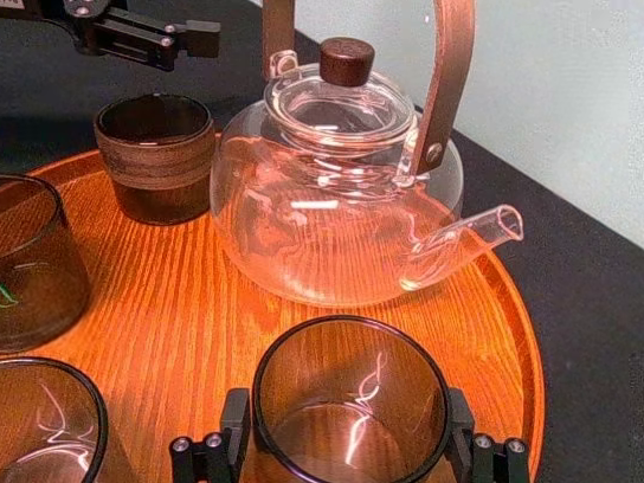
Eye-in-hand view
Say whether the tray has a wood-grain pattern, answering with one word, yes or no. Yes
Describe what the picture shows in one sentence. A clear glass teapot and several dark, see-through cups sit on a round orange-brown wooden tray, with a gripper's jaws around the cup at the front.
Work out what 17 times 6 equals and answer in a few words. It equals 102
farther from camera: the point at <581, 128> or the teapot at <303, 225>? The point at <581, 128>
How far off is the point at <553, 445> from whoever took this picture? Approx. 8.2 inches
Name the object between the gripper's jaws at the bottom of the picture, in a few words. A dark see-through cup
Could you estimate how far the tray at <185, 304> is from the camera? Approx. 10.0 inches
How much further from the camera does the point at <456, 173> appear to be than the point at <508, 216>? Approx. 2.1 inches
